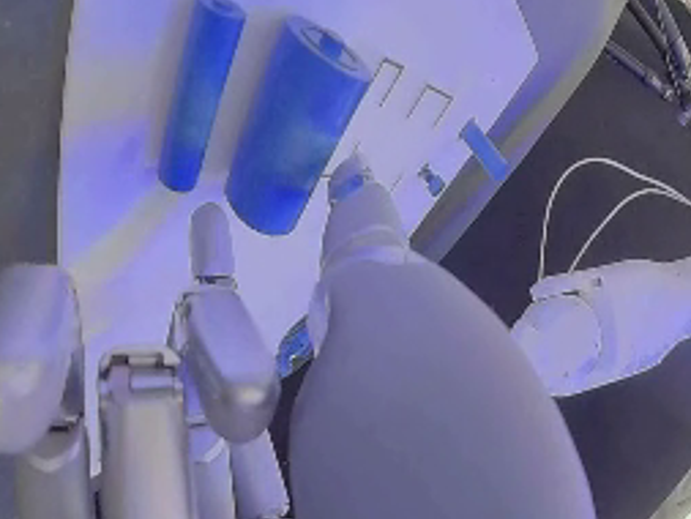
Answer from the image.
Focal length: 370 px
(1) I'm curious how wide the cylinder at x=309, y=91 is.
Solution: 3.0 centimeters.
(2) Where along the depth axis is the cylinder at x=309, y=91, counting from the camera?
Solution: 10.6 centimeters.
